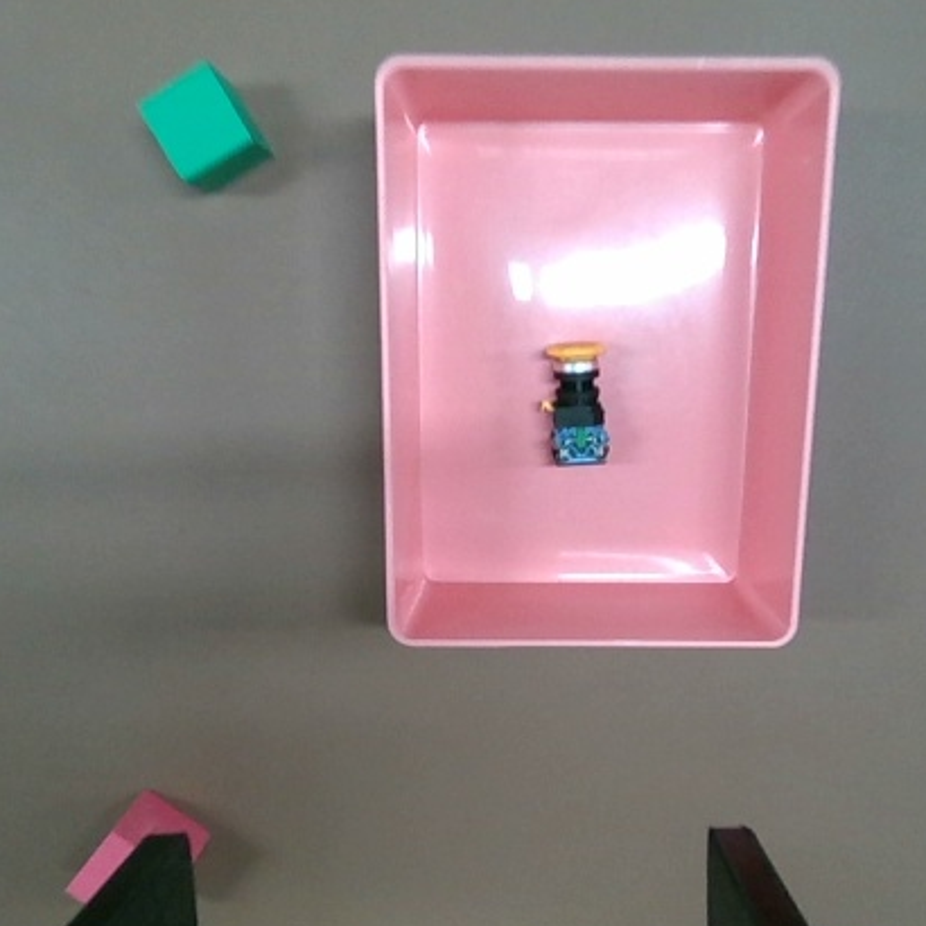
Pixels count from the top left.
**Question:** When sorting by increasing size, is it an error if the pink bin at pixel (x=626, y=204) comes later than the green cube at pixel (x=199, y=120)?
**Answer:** no

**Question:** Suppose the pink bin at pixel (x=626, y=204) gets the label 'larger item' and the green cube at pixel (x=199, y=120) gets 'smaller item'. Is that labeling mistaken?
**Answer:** no

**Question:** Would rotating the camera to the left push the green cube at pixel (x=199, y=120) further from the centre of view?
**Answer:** no

